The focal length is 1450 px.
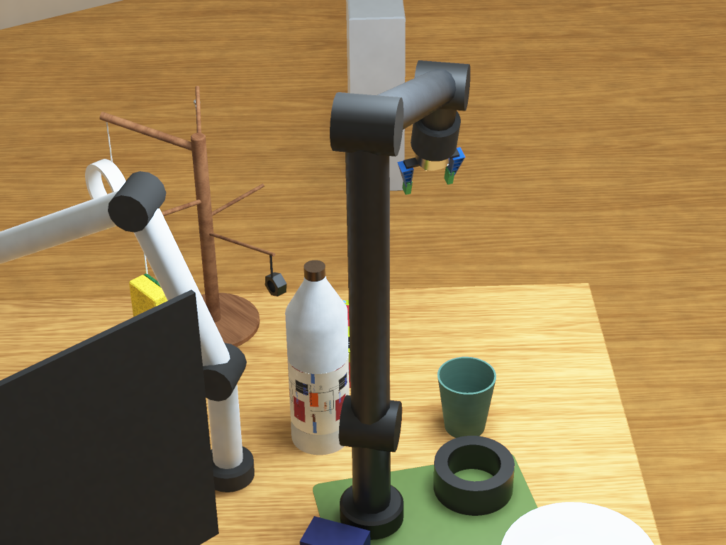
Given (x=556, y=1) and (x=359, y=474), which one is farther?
(x=556, y=1)

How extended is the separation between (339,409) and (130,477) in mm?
480

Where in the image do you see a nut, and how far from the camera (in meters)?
(276, 284), 2.190 meters

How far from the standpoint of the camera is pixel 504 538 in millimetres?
1969

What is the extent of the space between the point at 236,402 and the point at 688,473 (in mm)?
1389

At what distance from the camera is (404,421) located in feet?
7.212

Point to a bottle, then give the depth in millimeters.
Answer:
[317,362], 2037 millimeters

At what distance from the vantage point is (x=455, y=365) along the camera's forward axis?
2.167m

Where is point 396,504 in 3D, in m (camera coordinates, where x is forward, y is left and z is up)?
(2.003, -0.047, -0.321)

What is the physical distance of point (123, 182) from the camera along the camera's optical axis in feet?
7.354

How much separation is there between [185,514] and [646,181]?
251.8cm

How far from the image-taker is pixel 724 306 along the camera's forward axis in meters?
3.547

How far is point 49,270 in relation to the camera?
3.705m

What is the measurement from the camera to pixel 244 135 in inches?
167.66

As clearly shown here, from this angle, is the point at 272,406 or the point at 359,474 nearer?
the point at 359,474

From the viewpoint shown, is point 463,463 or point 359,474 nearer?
point 359,474

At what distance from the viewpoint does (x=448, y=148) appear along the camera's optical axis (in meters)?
2.160

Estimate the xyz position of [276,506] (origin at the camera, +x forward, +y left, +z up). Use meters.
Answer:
(2.054, 0.122, -0.332)

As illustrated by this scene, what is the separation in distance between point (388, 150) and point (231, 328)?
80.5 cm
